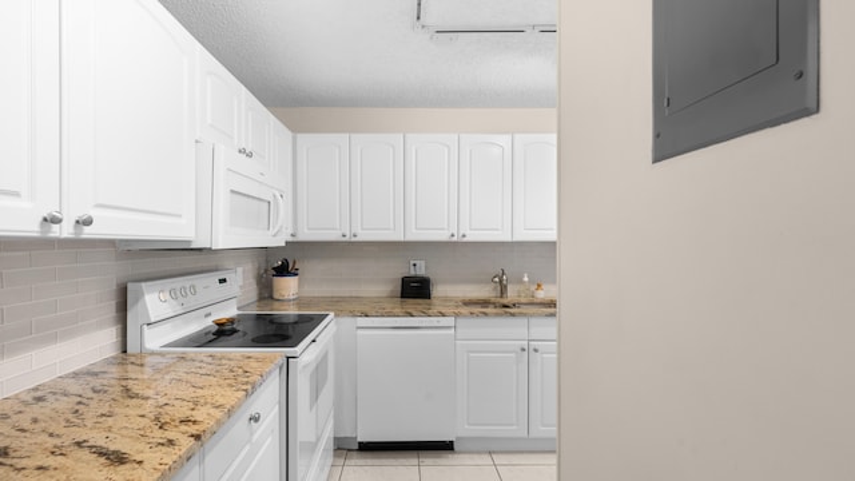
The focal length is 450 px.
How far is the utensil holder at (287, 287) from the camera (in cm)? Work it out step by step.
Endpoints: (271, 287), (298, 287)
Actual span ≈ 18.6 cm
Span in the image = 298 − 271 = 27 px
Distance = focal length × actual span ÷ span in the image = 450 × 18.6 ÷ 27 = 310.0 cm
